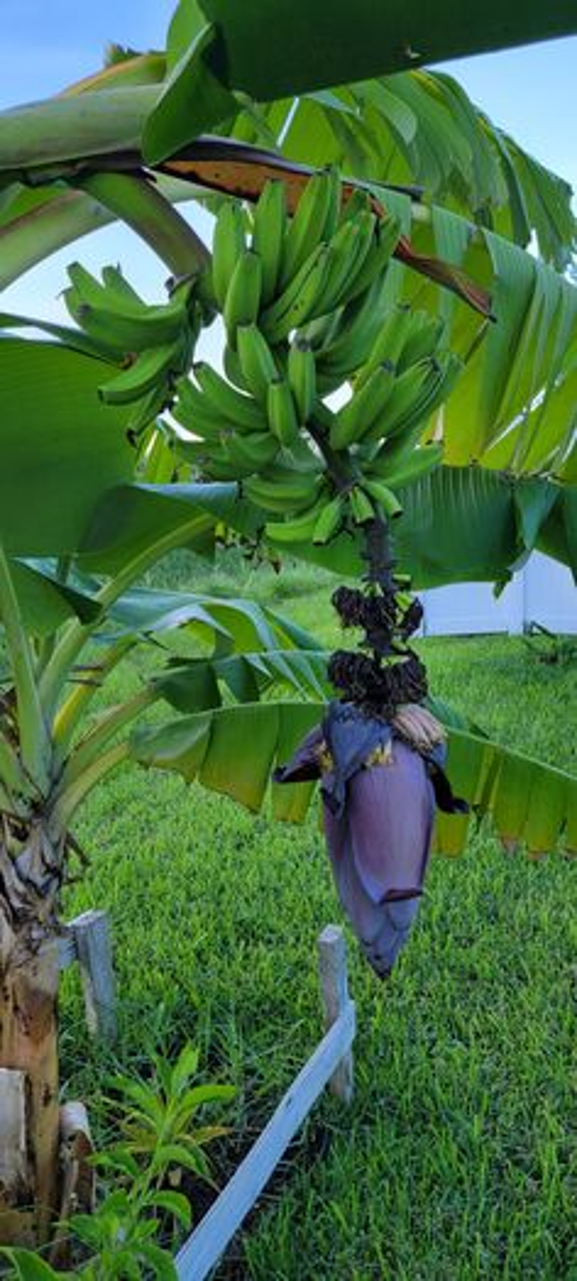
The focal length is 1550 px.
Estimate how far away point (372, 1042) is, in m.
3.882
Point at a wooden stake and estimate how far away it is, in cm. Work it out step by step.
Location: (336, 998)
Edge pixels: (328, 925), (345, 1101)
Size in pixels = √((345 - 328)² + (1101 - 925)²) = 177 px
Actual size ≈ 40.2 cm
Depth = focal length · actual size / size in pixels = 1550 · 40.2 / 177 = 352.0 cm
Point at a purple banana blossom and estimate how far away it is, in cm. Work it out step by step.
Location: (375, 822)
Edge pixels: (350, 705), (387, 976)
Size in pixels = √((387 - 350)² + (976 - 705)²) = 274 px
Actual size ≈ 28.4 cm
Depth = focal length · actual size / size in pixels = 1550 · 28.4 / 274 = 160.7 cm
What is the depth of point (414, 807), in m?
1.606
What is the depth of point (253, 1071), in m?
3.738
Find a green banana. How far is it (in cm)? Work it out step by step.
Location: (270, 235)
Edge pixels: (265, 304), (272, 182)
Size in pixels = √((272 - 265)² + (304 - 182)²) = 122 px
Actual size ≈ 13.5 cm
Depth = focal length · actual size / size in pixels = 1550 · 13.5 / 122 = 171.5 cm
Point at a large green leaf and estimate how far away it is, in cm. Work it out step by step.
Location: (240, 678)
Edge pixels: (152, 685), (323, 668)
Size in pixels = √((323 - 152)² + (685 - 668)²) = 172 px
Actual size ≈ 36.3 cm
Depth = focal length · actual size / size in pixels = 1550 · 36.3 / 172 = 327.1 cm
